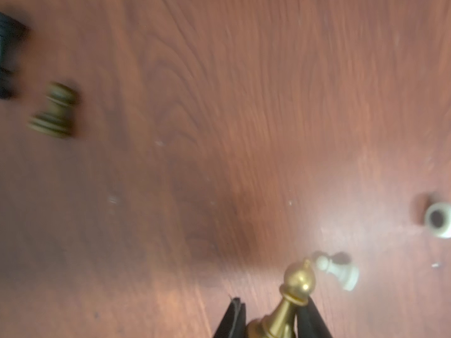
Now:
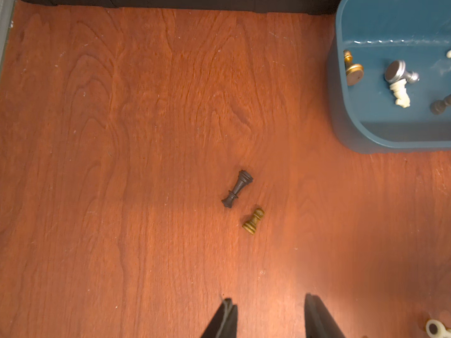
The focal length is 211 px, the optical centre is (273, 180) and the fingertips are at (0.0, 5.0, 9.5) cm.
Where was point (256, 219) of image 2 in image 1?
[62, 108]
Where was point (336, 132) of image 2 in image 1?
out of view
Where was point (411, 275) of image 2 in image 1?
[391, 137]
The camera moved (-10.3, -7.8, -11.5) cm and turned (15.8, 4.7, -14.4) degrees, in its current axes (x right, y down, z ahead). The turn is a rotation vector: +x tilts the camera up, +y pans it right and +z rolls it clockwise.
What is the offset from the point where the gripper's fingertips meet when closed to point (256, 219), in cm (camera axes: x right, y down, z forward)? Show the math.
In image 1: (62, 108)
Lens distortion: small
With the camera's turn undone = (62, 108) rotated by (-15.8, -4.7, 14.4) degrees = (64, 114)
Shift in x = 64 - 256 = -192 px
Pixels from centre = 64 - 273 = -209 px
Depth = (focal length * move right - pixels from centre * move ahead) / shift = (211 * (-10.3) - (-209) * (-11.5)) / (-192) = (-2173.3 - 2403.5) / (-192) = -4576.8 / (-192) = 23.8 cm
Right of the camera: about -1.9 cm
Down from the camera: about 4.1 cm
Offset = (right, down, depth) - fingertips = (-1.9, 4.1, 23.8) - (0.0, 5.0, 9.5) = (-1.9, -0.9, 14.3) cm
Would closing now pinch that exact spot? no
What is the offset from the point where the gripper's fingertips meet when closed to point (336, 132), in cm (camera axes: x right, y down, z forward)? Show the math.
In image 1: out of view, so can't triangulate
Depth by eye: about 24.6 cm
Right of the camera: about 7.4 cm
Down from the camera: about -5.3 cm
Offset = (right, down, depth) - fingertips = (7.4, -5.3, 24.6) - (0.0, 5.0, 9.5) = (7.4, -10.3, 15.1) cm
Would closing now pinch that exact spot? no
